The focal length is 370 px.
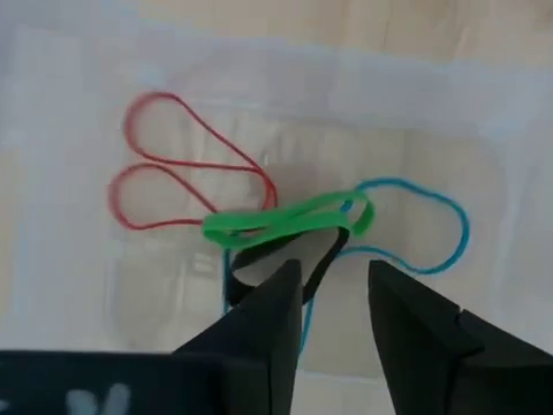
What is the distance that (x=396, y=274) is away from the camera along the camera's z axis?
91 millimetres

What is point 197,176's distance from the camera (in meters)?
0.162

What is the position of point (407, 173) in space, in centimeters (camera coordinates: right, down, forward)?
(5.7, -1.5, 16.2)

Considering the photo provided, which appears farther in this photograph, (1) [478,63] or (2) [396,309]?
(1) [478,63]

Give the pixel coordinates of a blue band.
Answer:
(431, 231)

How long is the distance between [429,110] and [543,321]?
0.364 feet

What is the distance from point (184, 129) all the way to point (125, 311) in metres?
0.085

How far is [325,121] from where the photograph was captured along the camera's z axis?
16.2 cm

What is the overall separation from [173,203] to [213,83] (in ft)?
0.179

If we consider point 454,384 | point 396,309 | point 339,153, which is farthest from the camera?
point 339,153

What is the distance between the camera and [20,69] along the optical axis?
164 mm

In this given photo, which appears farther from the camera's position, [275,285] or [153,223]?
[153,223]

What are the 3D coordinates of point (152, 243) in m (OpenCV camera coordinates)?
(-0.054, 0.016, 0.165)

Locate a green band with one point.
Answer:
(280, 219)

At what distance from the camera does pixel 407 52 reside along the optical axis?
162 millimetres

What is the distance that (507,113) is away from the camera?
6.40 inches

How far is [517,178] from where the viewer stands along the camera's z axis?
163mm

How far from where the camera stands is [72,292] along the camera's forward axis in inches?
6.61

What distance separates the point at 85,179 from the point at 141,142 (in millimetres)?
30

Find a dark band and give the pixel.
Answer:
(319, 256)

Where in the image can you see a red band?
(161, 166)
